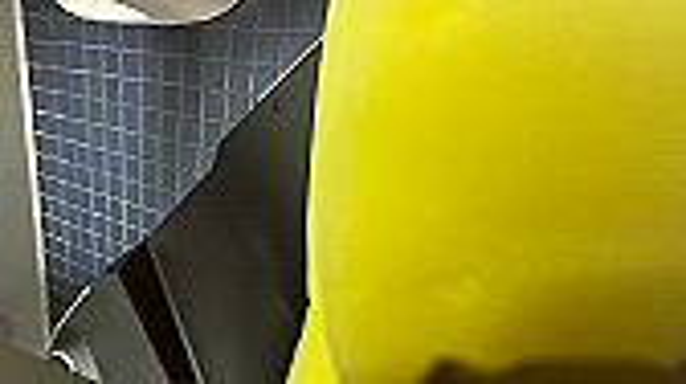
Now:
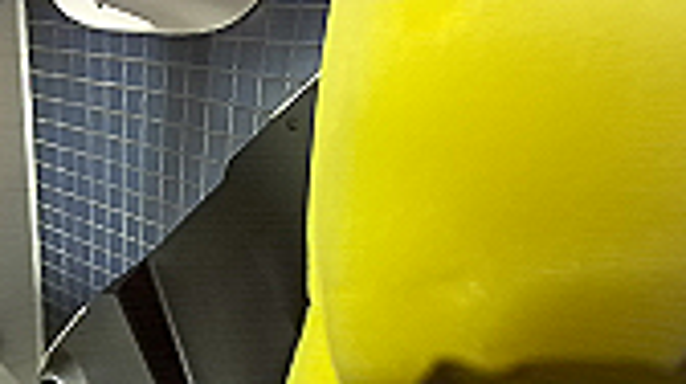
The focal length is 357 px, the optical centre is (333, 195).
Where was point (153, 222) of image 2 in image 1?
[152, 210]
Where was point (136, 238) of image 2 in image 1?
[137, 226]
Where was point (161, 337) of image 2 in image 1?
[161, 313]
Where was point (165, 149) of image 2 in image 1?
[161, 137]
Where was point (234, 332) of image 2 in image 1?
[230, 306]
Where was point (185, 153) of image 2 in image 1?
[181, 141]
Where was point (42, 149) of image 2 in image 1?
[42, 140]
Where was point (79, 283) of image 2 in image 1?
[83, 271]
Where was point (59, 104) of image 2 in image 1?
[57, 96]
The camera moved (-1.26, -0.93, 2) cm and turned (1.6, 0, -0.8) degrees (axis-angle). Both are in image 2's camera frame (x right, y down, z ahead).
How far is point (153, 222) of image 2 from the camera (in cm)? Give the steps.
Match in image 1: (152, 210)
Lens distortion: small
With the camera's turn undone = (152, 210) rotated by (-1.6, 0, 0.8) degrees = (151, 217)
Disparity in y = 217 - 222 = -5 px, too small to triangulate
Estimated depth: about 71.8 cm
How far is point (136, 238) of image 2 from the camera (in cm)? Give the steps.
Match in image 1: (137, 226)
Lens distortion: small
With the camera's turn undone = (137, 226) rotated by (-1.6, 0, 0.8) degrees = (136, 233)
Disparity in y = 233 - 238 = -5 px, too small to triangulate
Estimated depth: about 74.7 cm
